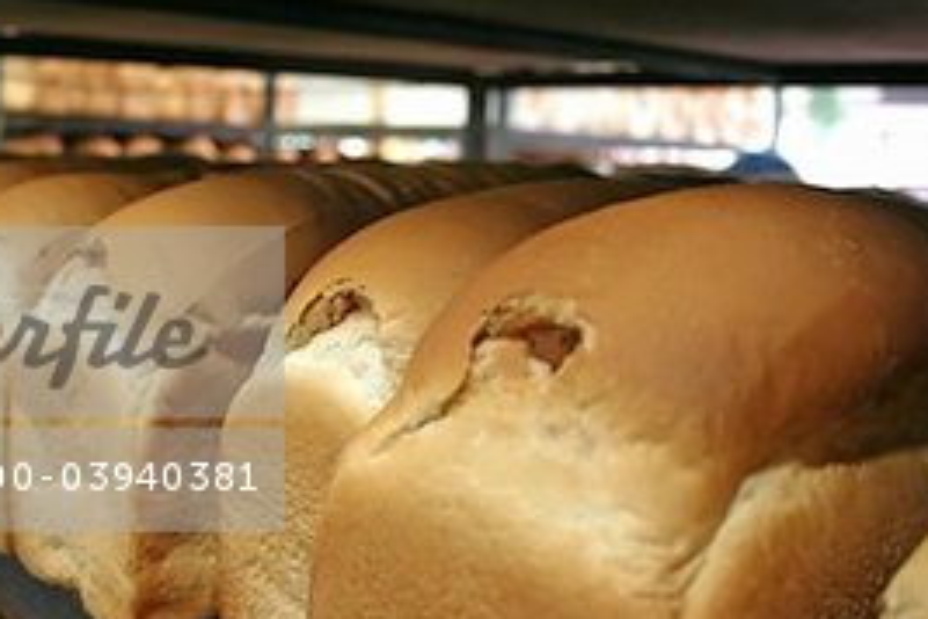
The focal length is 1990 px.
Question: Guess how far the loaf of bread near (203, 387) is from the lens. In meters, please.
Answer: Around 0.611 meters.

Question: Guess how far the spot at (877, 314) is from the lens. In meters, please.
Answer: Around 0.460 meters.

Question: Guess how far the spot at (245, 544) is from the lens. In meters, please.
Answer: Around 0.594 meters.

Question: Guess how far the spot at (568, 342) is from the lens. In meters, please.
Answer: Around 0.470 meters.

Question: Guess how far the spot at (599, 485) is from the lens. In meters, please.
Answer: Around 0.451 meters.

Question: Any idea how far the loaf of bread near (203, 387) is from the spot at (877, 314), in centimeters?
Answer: Approximately 22.9 centimeters.

